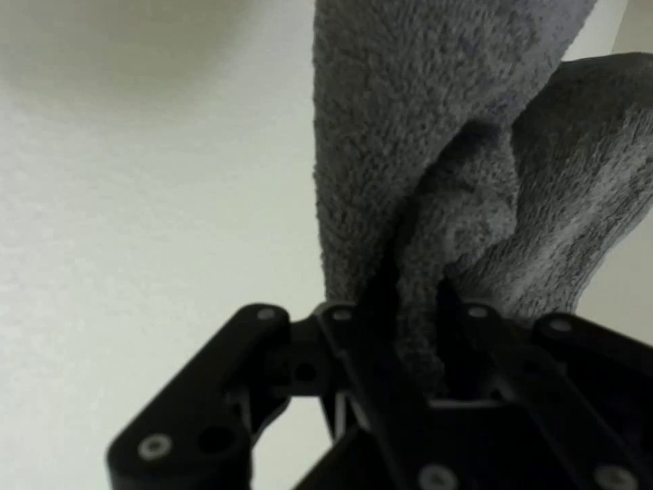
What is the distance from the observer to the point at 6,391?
334 millimetres

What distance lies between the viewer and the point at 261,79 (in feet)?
1.30

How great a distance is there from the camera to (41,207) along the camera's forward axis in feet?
1.05

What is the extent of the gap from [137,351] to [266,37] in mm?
267

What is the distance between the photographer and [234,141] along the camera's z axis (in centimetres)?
39.7

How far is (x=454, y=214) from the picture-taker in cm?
13.8

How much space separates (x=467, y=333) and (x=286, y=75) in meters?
0.34

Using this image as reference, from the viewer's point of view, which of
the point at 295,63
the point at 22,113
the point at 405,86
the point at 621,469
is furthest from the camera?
the point at 295,63

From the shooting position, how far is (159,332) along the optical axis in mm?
399

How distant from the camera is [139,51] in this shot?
33.0 centimetres

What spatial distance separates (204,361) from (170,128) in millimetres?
291

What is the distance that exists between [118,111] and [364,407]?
0.31 meters

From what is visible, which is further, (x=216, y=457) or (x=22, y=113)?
(x=22, y=113)

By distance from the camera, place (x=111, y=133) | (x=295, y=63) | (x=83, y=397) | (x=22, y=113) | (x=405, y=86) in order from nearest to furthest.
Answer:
1. (x=405, y=86)
2. (x=22, y=113)
3. (x=111, y=133)
4. (x=83, y=397)
5. (x=295, y=63)

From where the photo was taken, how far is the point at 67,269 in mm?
341

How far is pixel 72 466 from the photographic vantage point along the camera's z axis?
0.38 metres

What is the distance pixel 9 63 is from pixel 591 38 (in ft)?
3.03

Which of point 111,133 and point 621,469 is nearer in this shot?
point 621,469

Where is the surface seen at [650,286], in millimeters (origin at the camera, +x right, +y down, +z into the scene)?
(502, 65, 784)

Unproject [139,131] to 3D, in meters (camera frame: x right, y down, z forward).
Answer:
(-0.131, -0.080, 0.346)

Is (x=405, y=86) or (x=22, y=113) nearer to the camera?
(x=405, y=86)

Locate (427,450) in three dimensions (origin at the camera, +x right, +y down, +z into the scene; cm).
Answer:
(1.5, 3.0, 7.4)

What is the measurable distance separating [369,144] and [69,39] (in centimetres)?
25.6
